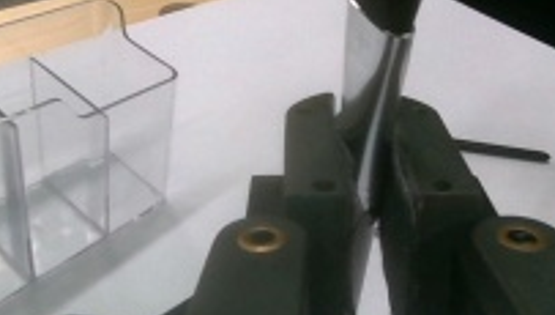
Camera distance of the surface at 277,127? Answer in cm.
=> Roughly 40.7 cm from the viewpoint.
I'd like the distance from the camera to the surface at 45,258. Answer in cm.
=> Estimated at 28.2 cm.
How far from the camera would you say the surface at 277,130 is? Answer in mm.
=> Its depth is about 405 mm.
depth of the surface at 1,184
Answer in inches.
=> About 9.2 in.
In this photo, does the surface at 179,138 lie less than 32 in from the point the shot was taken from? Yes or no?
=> yes
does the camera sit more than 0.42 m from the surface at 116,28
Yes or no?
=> no
